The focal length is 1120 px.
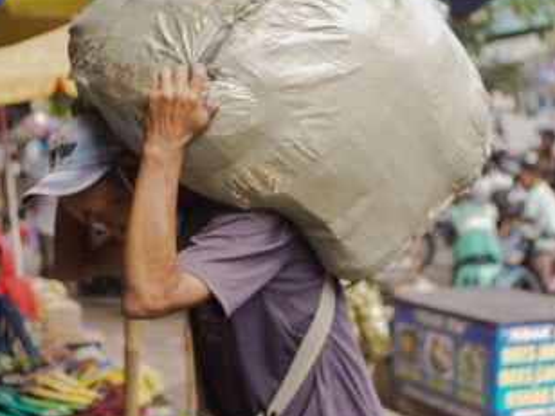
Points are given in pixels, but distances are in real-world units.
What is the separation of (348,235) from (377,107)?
9.6 inches

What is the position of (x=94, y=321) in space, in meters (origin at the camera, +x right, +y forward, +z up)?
(-1.67, 10.37, -1.04)

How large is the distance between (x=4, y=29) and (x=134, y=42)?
170 inches

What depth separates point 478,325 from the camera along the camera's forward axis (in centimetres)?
530

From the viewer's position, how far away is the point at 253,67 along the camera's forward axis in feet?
6.55

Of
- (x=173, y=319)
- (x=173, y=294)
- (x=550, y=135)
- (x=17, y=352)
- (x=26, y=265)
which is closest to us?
(x=173, y=294)

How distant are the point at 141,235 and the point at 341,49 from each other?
50 cm

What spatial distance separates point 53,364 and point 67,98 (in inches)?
234

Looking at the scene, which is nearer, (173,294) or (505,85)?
(173,294)

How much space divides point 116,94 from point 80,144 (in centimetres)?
18

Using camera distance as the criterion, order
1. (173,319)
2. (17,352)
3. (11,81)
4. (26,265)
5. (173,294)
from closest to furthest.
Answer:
(173,294) < (17,352) < (11,81) < (173,319) < (26,265)

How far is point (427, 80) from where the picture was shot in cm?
214

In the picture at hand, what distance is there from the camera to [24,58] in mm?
8259

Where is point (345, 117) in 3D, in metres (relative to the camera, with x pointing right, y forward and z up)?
(0.12, 2.03, 0.16)

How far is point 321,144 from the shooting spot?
202 centimetres

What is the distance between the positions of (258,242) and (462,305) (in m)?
3.80

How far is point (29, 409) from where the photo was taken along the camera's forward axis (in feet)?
13.0

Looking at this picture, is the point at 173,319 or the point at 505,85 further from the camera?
the point at 173,319

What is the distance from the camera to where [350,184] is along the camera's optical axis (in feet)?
6.74

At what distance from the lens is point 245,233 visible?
202 centimetres

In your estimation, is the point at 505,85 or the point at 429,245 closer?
the point at 505,85

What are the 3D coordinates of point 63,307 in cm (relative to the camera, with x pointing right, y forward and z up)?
(-131, 699, -61)

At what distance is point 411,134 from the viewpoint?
212cm
